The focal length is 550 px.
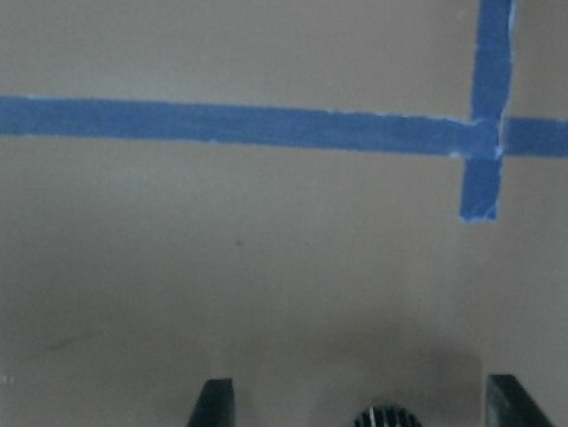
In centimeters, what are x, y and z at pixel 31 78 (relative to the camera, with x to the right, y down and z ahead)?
(-6.5, -3.5, 14.5)

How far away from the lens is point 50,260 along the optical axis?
0.501 feet

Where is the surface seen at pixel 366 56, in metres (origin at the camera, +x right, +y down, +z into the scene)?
(0.021, -0.040, 0.138)

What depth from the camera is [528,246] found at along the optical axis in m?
0.14

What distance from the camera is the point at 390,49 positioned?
137 millimetres

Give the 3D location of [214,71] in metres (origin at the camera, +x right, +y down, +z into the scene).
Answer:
(-0.018, -0.036, 0.141)

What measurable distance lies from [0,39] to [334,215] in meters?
0.10

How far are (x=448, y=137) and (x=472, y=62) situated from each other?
0.02 metres

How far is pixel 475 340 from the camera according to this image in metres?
0.15

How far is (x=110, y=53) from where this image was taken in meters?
0.14

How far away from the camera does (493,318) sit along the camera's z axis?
147 millimetres

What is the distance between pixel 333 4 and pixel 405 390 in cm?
10.5

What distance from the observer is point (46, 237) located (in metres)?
0.15

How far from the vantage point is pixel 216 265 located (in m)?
0.15

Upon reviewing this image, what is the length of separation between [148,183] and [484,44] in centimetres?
9.4

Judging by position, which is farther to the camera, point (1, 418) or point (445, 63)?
point (1, 418)

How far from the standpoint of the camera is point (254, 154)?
0.472 feet

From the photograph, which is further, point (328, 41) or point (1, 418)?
point (1, 418)

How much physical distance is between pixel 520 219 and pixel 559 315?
2.9 centimetres
